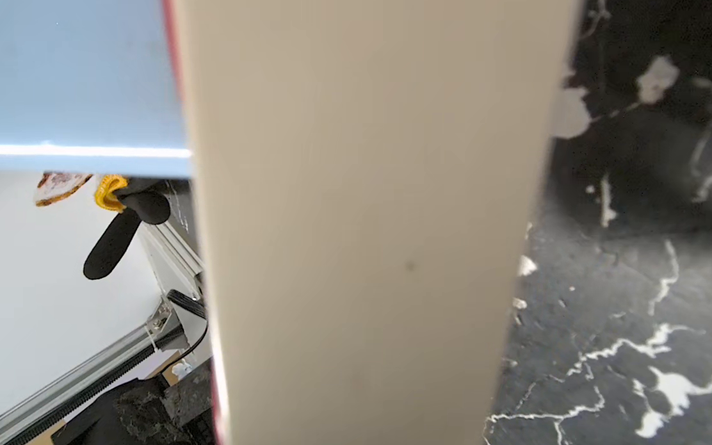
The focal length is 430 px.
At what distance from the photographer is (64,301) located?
561mm

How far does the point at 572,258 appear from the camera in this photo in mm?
112

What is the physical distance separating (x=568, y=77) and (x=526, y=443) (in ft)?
0.41

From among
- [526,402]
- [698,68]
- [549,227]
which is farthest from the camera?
[526,402]

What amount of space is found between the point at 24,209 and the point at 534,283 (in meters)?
0.55

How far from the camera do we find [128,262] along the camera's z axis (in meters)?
0.60

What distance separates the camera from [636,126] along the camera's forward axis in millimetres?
87

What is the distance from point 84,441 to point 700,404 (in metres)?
0.35

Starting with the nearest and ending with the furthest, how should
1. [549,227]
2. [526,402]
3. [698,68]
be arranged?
[698,68] < [549,227] < [526,402]

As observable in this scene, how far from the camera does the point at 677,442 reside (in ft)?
0.37

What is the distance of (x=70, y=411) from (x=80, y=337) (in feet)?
0.33

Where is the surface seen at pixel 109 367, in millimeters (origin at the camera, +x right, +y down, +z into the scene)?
(-365, 199, 635)

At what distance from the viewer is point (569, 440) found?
0.470 ft

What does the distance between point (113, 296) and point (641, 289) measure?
2.167 ft

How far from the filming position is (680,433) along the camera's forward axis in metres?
0.11

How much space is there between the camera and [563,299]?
0.394 ft

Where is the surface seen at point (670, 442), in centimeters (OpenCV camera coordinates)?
(8.1, 5.3, 11.5)

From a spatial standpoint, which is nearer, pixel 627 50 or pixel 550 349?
pixel 627 50

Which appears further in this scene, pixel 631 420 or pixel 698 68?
pixel 631 420

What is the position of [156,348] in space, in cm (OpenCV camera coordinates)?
(-31.1, 18.2, 66.7)

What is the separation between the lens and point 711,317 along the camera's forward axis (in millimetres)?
94

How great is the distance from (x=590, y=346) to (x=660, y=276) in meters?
0.03
